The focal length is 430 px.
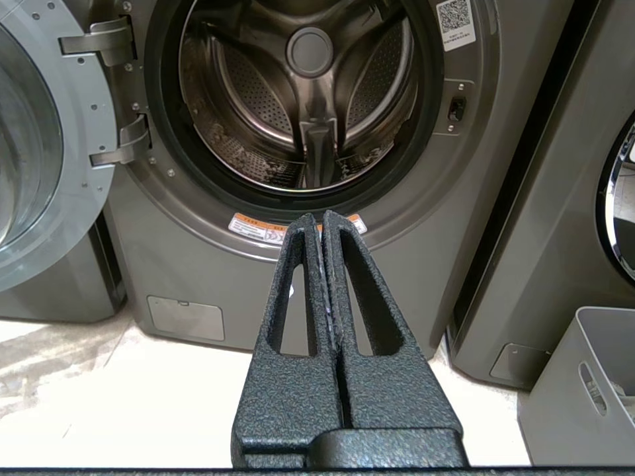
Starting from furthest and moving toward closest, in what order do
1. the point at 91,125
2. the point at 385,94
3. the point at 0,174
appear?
the point at 385,94, the point at 91,125, the point at 0,174

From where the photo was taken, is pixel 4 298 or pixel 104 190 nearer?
pixel 104 190

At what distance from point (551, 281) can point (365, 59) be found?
699 millimetres

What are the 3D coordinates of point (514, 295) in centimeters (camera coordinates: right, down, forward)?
(35.3, 10.4, 80.7)

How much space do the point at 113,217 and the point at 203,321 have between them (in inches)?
11.50

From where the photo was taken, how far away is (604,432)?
64.9 centimetres

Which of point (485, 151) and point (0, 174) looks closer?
point (0, 174)

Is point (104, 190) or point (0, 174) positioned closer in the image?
point (0, 174)

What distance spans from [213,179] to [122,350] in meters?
0.486

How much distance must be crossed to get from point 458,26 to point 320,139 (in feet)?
2.082

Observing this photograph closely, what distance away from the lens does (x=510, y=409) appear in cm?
92.9

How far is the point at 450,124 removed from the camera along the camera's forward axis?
0.678m

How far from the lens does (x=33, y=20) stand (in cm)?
50.3

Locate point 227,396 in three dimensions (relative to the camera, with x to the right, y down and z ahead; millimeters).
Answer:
(-188, 330, 894)

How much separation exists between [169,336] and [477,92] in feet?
2.586

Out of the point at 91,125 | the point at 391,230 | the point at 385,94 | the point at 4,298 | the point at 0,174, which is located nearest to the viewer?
the point at 0,174

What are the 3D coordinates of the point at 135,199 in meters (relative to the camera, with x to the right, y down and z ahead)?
(-0.324, -0.069, 0.749)

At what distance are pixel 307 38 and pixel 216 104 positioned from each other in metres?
0.278

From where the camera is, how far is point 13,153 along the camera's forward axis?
1.643 ft

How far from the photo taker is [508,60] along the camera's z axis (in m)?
0.582

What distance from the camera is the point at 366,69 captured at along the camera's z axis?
3.731 feet

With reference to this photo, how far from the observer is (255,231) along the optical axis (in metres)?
0.800

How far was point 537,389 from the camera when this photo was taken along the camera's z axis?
843 millimetres
